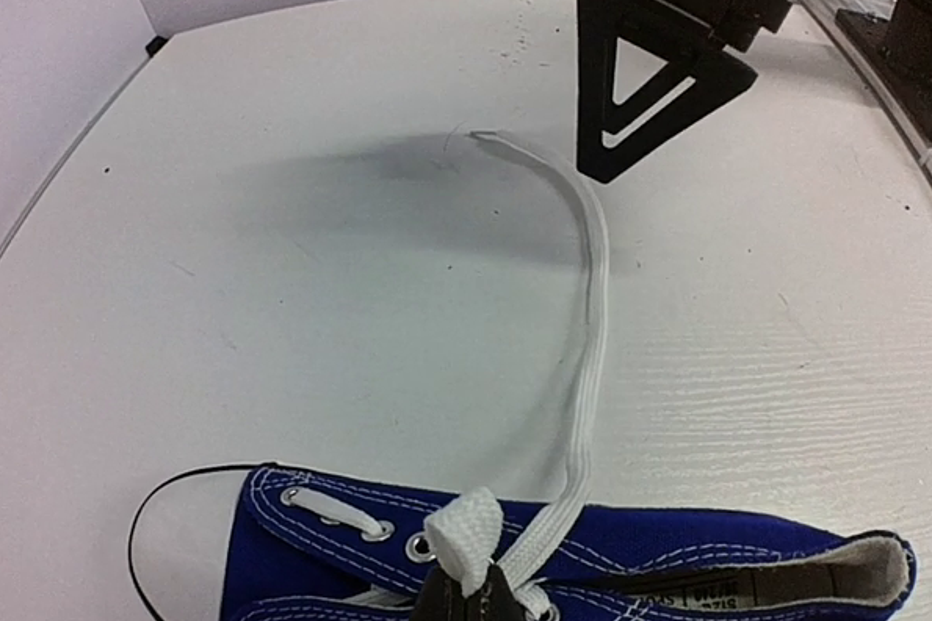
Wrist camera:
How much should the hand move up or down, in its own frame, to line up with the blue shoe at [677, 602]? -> Down 0.041 m.
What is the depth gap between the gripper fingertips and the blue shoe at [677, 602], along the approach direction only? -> Approximately 0.018 m.
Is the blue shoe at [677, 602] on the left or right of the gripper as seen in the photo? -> Right.
